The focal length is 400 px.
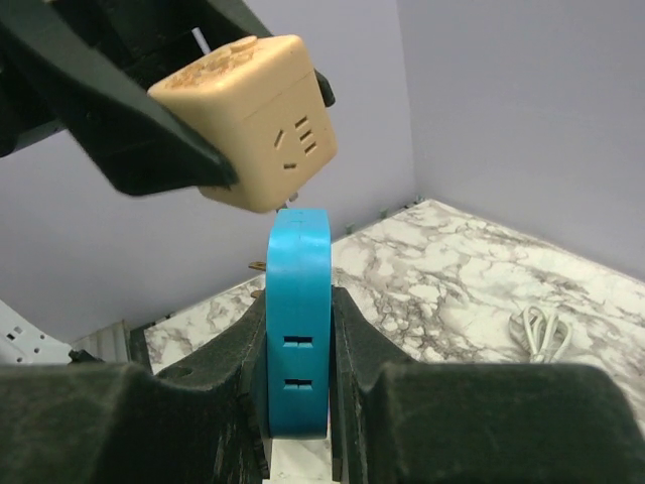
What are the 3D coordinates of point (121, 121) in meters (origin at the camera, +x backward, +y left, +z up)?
(-0.176, 0.092, 0.056)

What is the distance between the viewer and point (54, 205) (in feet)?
2.117

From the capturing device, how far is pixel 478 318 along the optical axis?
0.607 metres

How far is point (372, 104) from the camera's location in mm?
871

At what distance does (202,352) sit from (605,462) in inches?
2.83

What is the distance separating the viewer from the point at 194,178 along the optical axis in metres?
0.175

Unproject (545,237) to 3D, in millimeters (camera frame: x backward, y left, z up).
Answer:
(-747, -419, 14)

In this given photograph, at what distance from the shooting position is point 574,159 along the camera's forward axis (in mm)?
635

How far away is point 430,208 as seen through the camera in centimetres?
93.7

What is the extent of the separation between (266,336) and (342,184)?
0.830 m

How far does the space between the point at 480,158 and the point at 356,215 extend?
307mm

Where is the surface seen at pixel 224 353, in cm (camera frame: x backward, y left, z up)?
(-8.3, 2.1, -2.3)

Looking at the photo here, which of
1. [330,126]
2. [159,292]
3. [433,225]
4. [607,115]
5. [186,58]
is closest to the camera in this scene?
[330,126]

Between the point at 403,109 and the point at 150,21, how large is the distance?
795 millimetres

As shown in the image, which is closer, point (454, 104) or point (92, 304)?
point (92, 304)

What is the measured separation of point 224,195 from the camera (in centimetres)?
18.1

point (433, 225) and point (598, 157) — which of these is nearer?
point (598, 157)

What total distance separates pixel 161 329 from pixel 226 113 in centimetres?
68.2

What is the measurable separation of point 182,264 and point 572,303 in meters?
0.694

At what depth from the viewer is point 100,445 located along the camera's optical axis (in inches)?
1.14

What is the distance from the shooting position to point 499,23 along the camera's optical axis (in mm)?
646

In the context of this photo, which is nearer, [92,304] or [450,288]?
[450,288]

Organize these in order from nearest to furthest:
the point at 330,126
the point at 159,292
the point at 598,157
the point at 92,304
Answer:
the point at 330,126
the point at 598,157
the point at 92,304
the point at 159,292
